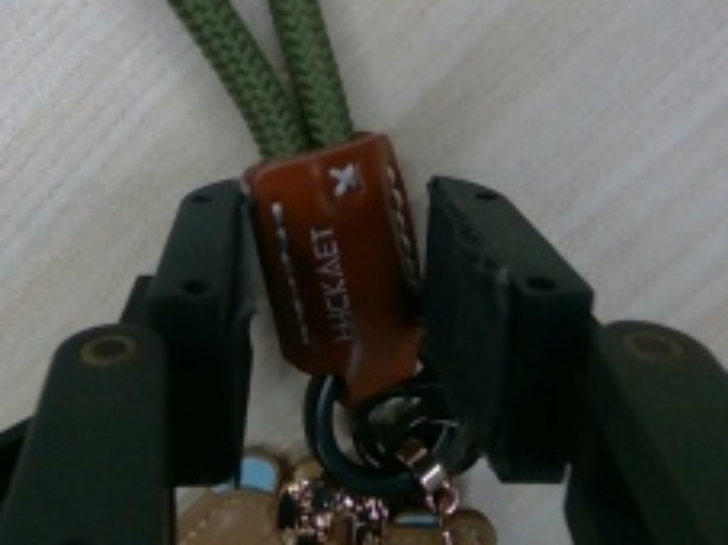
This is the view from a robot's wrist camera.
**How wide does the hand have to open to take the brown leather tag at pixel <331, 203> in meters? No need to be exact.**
0.02 meters

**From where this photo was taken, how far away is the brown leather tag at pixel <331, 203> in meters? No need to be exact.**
0.09 meters

